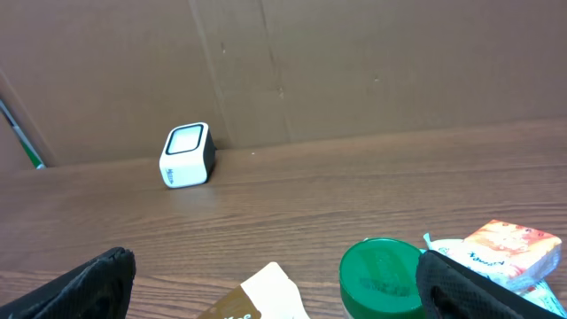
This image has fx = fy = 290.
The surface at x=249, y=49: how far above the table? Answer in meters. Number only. 0.209
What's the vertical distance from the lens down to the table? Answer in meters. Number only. 0.254
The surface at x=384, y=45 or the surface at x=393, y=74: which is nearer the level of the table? surface at x=393, y=74
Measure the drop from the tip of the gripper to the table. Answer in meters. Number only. 0.183
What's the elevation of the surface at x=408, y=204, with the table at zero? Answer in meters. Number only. 0.000
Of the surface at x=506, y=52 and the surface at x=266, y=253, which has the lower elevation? surface at x=266, y=253
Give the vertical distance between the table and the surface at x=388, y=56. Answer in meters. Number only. 0.150
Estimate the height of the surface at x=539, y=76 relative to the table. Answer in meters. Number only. 0.076
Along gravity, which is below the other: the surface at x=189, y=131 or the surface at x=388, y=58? surface at x=189, y=131
